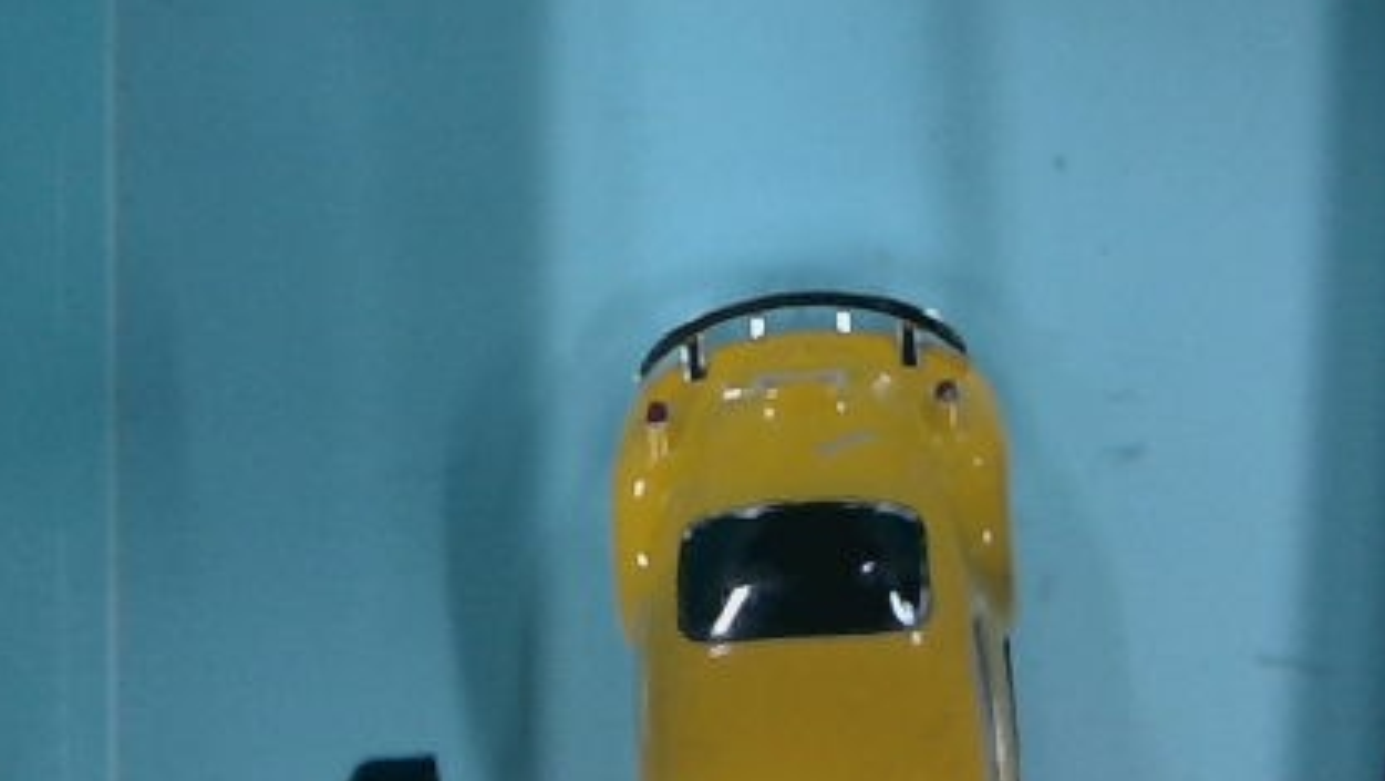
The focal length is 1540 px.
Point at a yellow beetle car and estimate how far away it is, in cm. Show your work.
Pixel: (808, 476)
Endpoints: (639, 675), (1007, 653)
Span in the image = √((1007 - 639)² + (675 - 653)²) = 369 px
Real span ≈ 4.2 cm
Distance = focal length × real span / span in the image = 1540 × 4.2 / 369 = 17.5 cm
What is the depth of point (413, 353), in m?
0.20
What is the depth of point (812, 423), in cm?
17.5
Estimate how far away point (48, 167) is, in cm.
20.0
